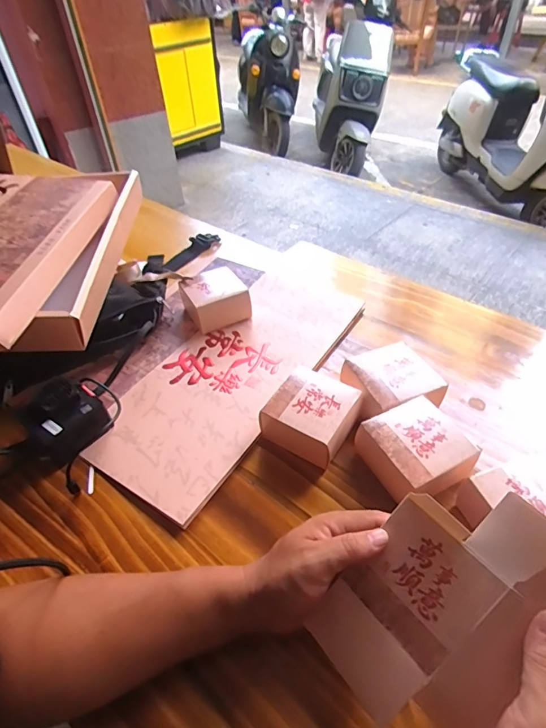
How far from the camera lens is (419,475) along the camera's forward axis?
0.40 meters

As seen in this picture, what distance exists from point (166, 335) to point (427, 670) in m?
0.53

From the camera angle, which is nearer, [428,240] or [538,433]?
[538,433]

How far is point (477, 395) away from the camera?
534mm

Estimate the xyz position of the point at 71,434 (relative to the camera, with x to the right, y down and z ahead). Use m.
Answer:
(-0.232, 0.082, 0.484)

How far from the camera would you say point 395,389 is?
47.8 cm

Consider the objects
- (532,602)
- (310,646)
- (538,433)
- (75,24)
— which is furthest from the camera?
(75,24)

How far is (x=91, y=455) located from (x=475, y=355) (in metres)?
0.52

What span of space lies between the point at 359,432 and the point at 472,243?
91.74 inches

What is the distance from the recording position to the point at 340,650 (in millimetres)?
313

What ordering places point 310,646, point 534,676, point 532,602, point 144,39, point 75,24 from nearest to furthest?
1. point 534,676
2. point 532,602
3. point 310,646
4. point 75,24
5. point 144,39

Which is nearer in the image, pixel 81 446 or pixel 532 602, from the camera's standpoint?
pixel 532 602

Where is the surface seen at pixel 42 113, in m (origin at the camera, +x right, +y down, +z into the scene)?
(-1.207, -1.314, 2.203)

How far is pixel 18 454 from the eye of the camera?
0.48 m

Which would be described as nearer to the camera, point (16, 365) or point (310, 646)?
point (310, 646)

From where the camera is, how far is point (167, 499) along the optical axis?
440 millimetres

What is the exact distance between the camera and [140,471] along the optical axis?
1.552 feet

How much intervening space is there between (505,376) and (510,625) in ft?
1.19

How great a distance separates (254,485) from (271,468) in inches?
1.09

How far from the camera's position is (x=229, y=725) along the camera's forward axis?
1.039 ft

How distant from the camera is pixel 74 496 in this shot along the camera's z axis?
461 mm

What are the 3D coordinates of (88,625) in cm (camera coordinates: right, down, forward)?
(-13.4, 18.9, 30.4)

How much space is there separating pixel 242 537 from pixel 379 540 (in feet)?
0.53
